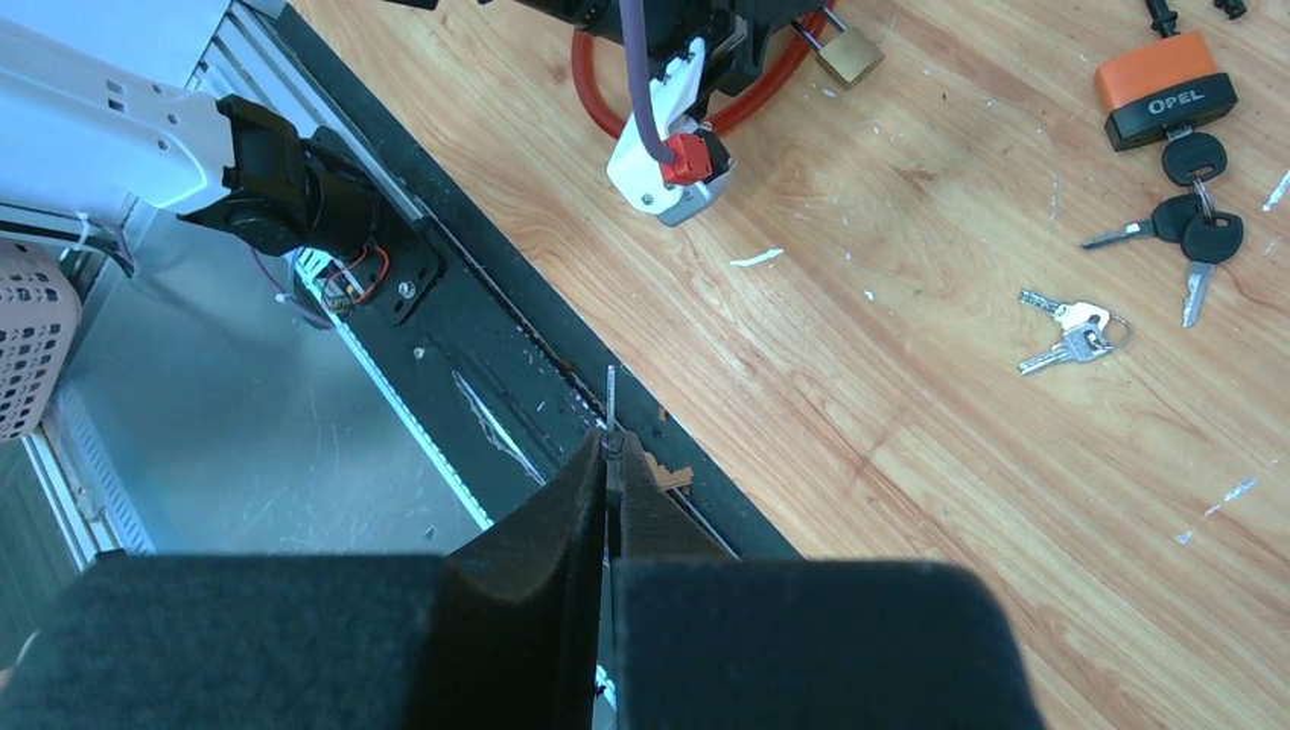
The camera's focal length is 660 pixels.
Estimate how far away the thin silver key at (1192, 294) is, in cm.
30.5
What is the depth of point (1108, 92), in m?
0.317
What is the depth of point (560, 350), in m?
0.480
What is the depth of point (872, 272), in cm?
37.6
